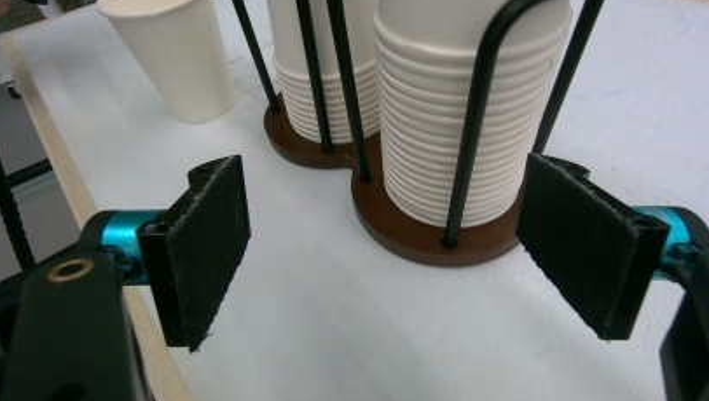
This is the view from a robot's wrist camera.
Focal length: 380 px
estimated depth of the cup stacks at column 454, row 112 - 14.3 cm.
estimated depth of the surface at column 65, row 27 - 48.3 cm.
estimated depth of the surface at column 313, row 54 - 19.7 cm.
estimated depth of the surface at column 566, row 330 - 16.8 cm.
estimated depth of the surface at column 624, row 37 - 31.9 cm.
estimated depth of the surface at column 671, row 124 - 24.5 cm.
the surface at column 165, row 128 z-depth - 30.4 cm.
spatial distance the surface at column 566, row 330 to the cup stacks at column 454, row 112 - 11.0 cm.
